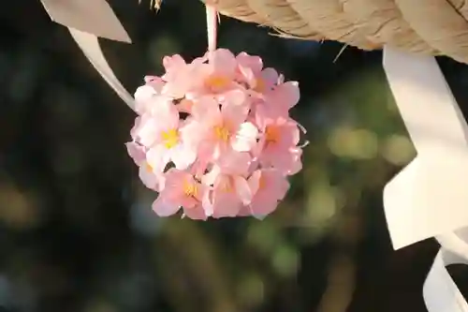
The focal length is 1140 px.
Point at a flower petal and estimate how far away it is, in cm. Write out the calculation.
Location: (245, 138)
Opposite edges: (238, 151), (253, 124)
Apparent size = sqrt((253 - 238)^2 + (151 - 124)^2) = 31 px
Physical size ≈ 1.8 cm
Depth = focal length * physical size / apparent size = 1140 * 1.8 / 31 = 66.2 cm
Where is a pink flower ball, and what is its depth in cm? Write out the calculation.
Location: (216, 137)
Opposite edges: (132, 131), (299, 141)
Apparent size = sqrt((299 - 132)^2 + (141 - 131)^2) = 167 px
Physical size ≈ 9.9 cm
Depth = focal length * physical size / apparent size = 1140 * 9.9 / 167 = 67.6 cm
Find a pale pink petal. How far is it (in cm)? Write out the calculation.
Location: (234, 163)
Opposite edges: (216, 163), (250, 161)
Apparent size = sqrt((250 - 216)^2 + (163 - 161)^2) = 34 px
Physical size ≈ 2.0 cm
Depth = focal length * physical size / apparent size = 1140 * 2.0 / 34 = 67.1 cm
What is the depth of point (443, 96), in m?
0.564
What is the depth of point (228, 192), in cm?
68.2
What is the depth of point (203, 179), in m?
0.690
